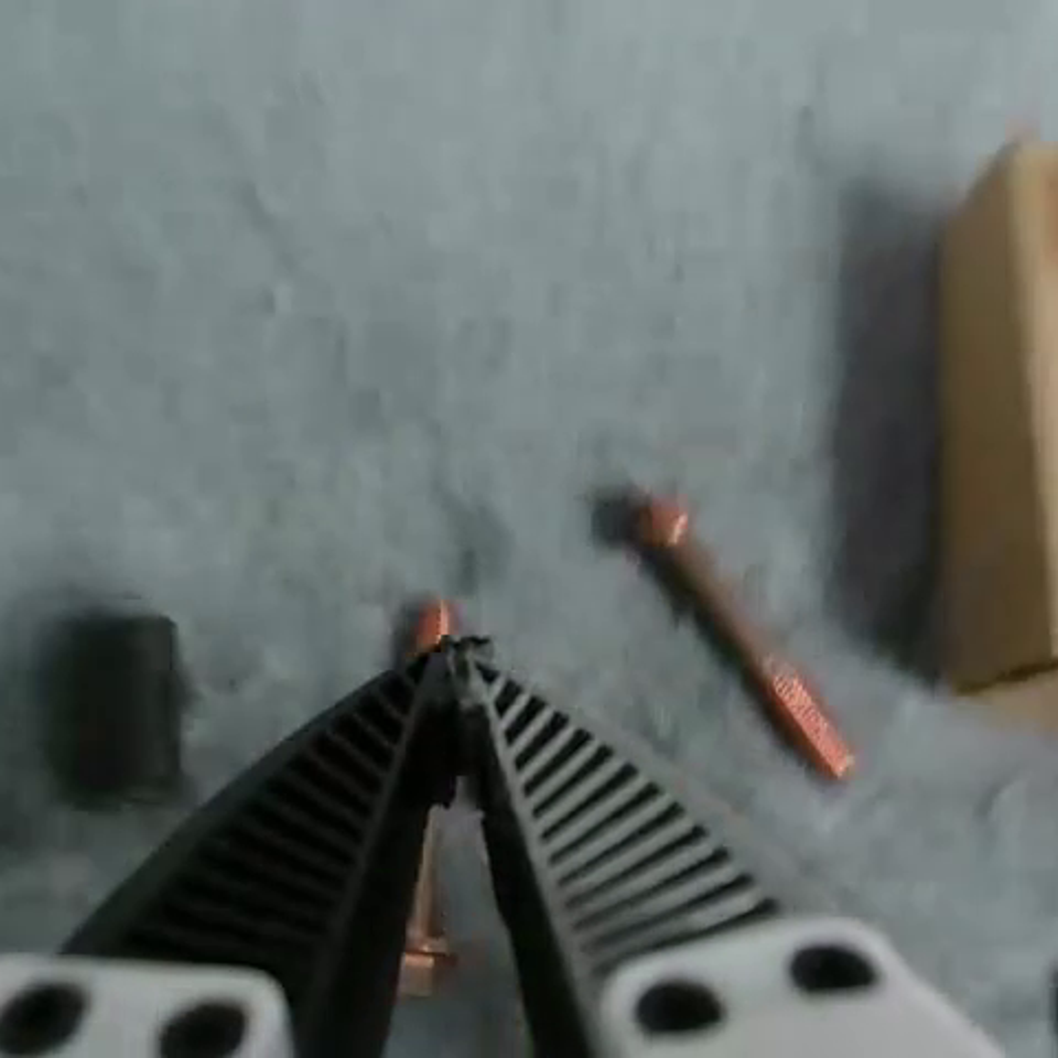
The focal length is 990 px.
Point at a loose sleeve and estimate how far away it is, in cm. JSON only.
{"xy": [117, 702], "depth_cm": 17.7}
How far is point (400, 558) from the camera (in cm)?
21.5
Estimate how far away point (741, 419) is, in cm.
25.1
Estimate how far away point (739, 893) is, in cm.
8.2
